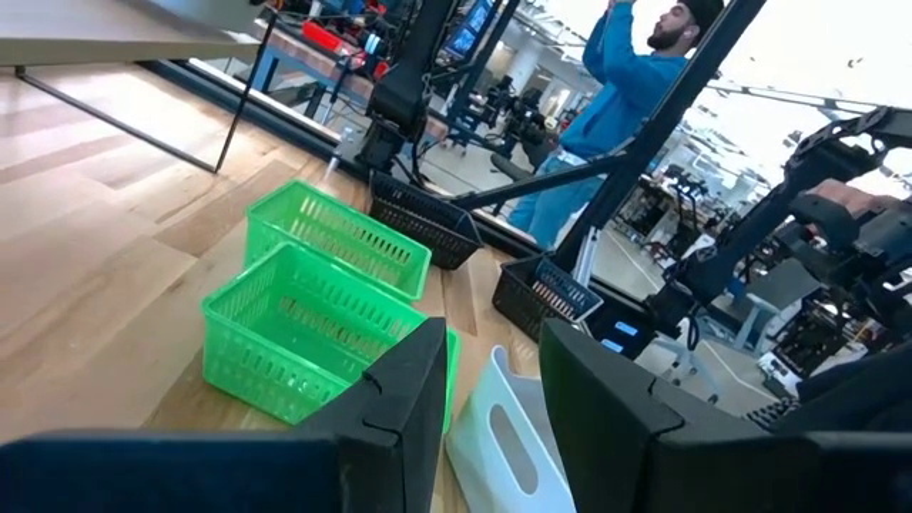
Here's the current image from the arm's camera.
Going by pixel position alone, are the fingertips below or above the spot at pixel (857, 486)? above
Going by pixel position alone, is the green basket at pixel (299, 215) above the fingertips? yes
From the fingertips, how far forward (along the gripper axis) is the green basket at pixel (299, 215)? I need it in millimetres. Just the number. 345
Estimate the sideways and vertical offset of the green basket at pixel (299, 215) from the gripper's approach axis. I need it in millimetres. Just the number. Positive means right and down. -169, 58
